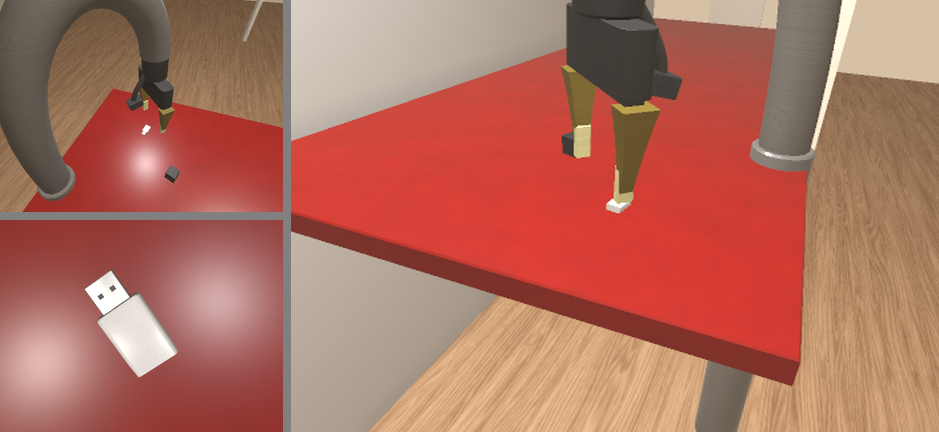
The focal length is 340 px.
Q1. depth of the USB stick seen at column 130, row 325
Reply in plain English.
A1. The estimated depth of the USB stick seen at column 130, row 325 from the camera is 4.8in.

Q2. Find the distance between point column 33, row 233 and the USB stick seen at column 130, row 325. Reply in plain English.
A2. The segment joining point column 33, row 233 and the USB stick seen at column 130, row 325 has a length of 1.9in.

Q3. Please tell me the depth of point column 171, row 390 as seen from the camera. Reply in plain English.
A3. Point column 171, row 390 is at a depth of 5.4in.

Q4. What is the depth value of point column 68, row 393? Reply in plain English.
A4. The distance from the camera to point column 68, row 393 is 5.4in.

Q5. Give me the depth of point column 267, row 297. Reply in plain English.
A5. The depth of point column 267, row 297 is 5.0in.

Q6. Say the depth of point column 33, row 233. Reply in plain English.
A6. From the viewpoint of this photo, point column 33, row 233 is 4.8in away.

